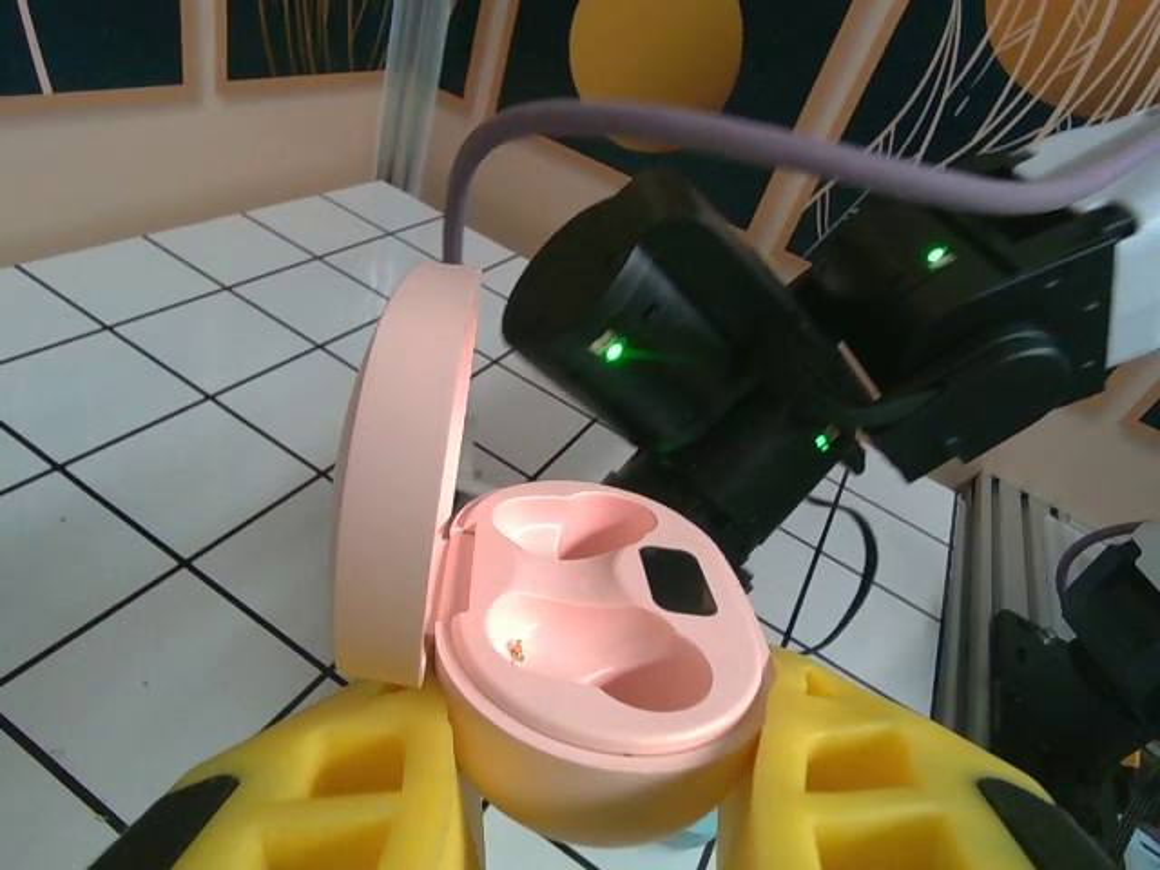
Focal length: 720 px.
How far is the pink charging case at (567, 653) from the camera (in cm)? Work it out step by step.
Actual size: about 5.6 cm
Opposite edges: (350, 403), (706, 812)
Size in pixels = sqrt((706 - 350)^2 + (812 - 403)^2) = 542 px
Distance = focal length * actual size / size in pixels = 720 * 5.6 / 542 = 7.4 cm
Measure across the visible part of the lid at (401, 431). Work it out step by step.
Actual size: about 4.8 cm
Opposite edges: (365, 678), (427, 265)
Size in pixels = sqrt((427 - 365)^2 + (678 - 265)^2) = 418 px
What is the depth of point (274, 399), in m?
0.49
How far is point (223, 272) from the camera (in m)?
0.59
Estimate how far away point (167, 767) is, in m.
0.30
